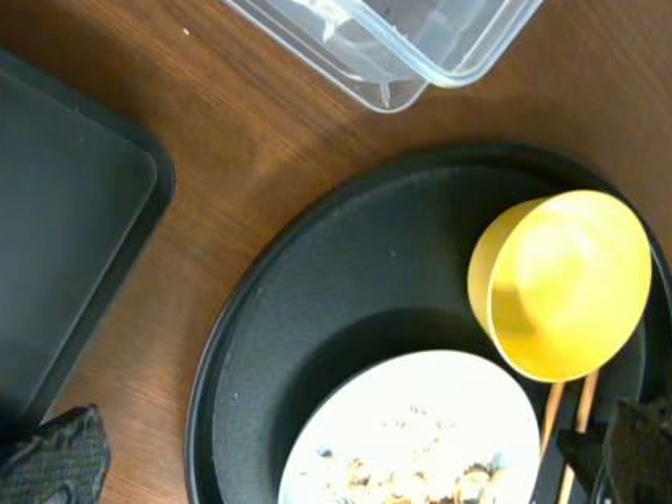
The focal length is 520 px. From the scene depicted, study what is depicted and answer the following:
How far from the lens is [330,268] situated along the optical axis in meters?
0.313

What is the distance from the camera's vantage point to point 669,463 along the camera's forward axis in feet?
0.245

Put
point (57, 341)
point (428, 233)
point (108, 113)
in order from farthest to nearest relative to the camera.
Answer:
point (428, 233) > point (57, 341) > point (108, 113)

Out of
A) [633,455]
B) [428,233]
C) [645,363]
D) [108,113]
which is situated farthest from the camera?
[645,363]

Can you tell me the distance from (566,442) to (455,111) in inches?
9.88

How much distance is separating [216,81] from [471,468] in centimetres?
30.4

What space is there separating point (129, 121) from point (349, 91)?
119 millimetres

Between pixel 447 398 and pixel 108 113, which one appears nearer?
pixel 108 113

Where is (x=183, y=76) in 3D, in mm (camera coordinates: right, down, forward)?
(-80, -92, 273)

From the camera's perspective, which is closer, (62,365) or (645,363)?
(62,365)

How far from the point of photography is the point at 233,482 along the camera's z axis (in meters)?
0.322

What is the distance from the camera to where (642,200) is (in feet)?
1.220

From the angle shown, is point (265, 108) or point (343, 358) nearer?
point (265, 108)

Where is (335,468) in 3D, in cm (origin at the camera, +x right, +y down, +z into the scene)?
(0.0, 14.0, 33.3)

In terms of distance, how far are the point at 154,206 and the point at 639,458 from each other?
25.0cm

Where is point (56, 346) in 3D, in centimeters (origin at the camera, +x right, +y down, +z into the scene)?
(-14.9, 5.0, 28.1)

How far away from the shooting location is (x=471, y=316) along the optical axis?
0.347 metres

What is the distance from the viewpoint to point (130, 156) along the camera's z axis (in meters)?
0.272

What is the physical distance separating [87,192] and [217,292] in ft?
0.282

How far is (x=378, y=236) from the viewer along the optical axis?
0.318 meters

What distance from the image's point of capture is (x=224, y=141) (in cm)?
28.5

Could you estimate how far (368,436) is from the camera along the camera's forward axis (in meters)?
0.335
